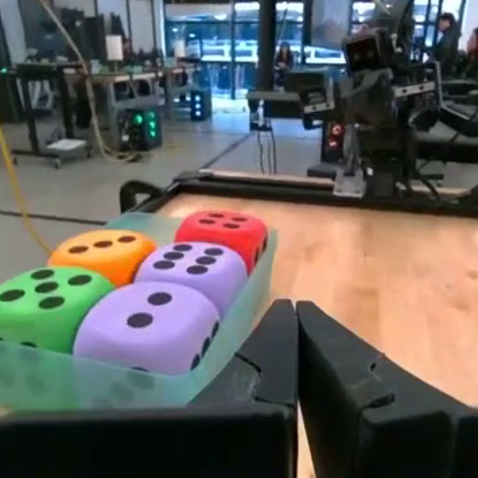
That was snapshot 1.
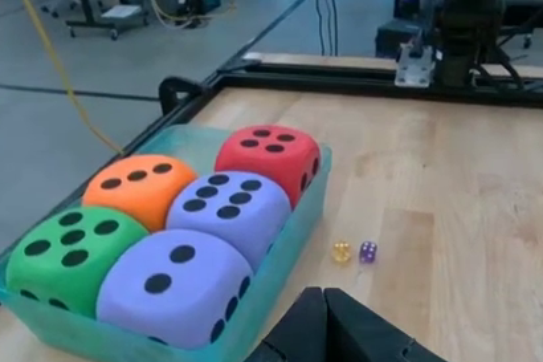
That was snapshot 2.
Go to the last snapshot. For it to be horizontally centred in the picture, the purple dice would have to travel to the right.
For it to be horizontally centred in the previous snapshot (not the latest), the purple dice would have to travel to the right.
